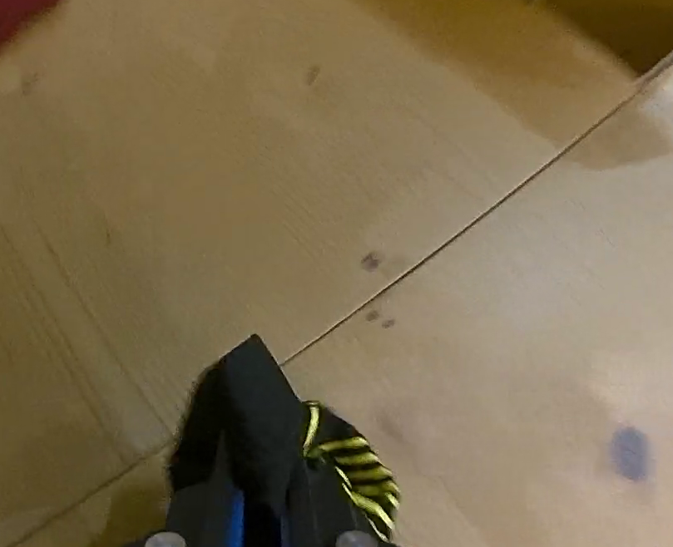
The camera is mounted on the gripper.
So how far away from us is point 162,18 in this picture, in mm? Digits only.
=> 365
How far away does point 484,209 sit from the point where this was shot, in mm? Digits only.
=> 300
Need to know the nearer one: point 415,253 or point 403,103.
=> point 415,253
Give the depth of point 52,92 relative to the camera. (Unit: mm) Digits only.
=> 311
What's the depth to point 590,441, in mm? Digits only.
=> 236
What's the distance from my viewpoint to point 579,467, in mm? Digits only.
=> 229
